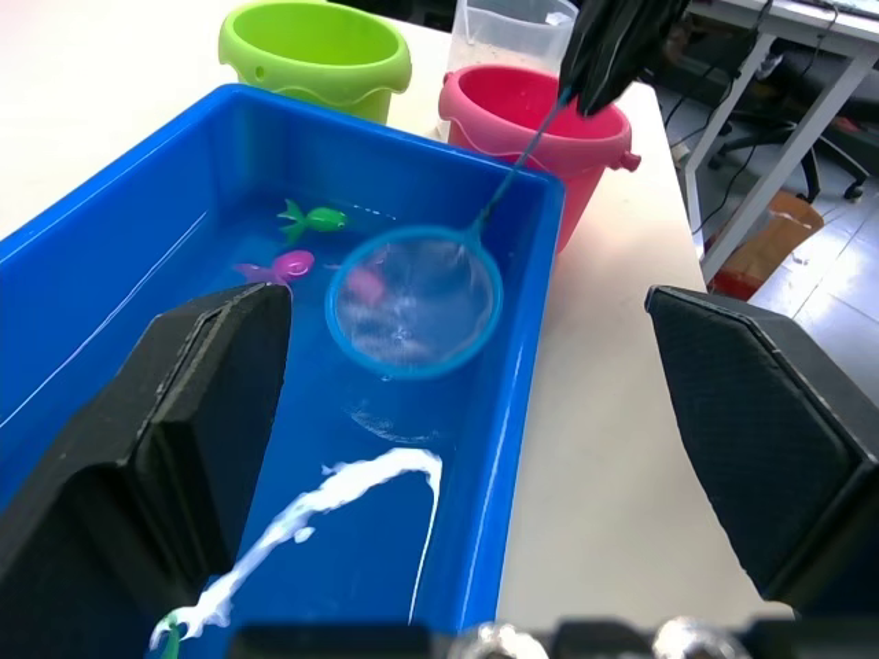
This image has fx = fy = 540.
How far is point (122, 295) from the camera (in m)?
0.220
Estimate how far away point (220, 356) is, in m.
0.064
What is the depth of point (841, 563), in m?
0.058
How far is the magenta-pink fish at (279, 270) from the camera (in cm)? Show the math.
Real span ≈ 3.2 cm
Opposite edges: (247, 278), (313, 262)
Apparent span = sqrt((313 - 247)^2 + (278 - 262)^2) = 68 px
Depth = focal length * real span / apparent span = 540 * 3.2 / 68 = 25.4 cm
